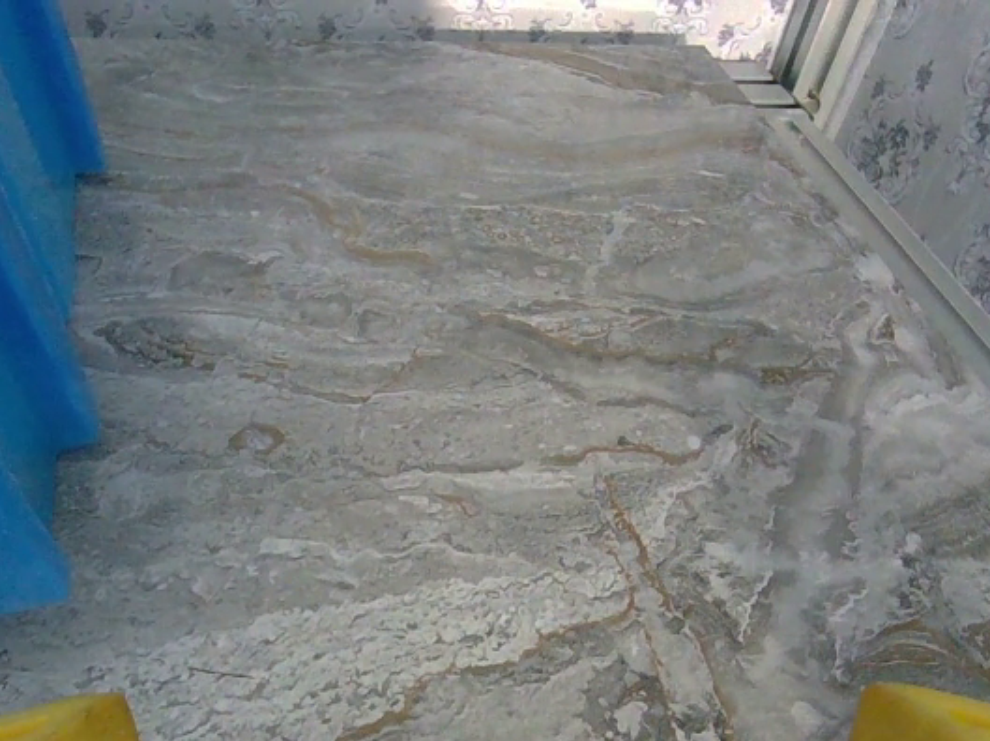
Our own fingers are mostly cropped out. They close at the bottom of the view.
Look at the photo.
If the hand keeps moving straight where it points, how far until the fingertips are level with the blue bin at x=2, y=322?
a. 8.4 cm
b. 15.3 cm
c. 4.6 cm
a.
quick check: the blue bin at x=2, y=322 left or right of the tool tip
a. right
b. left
b.
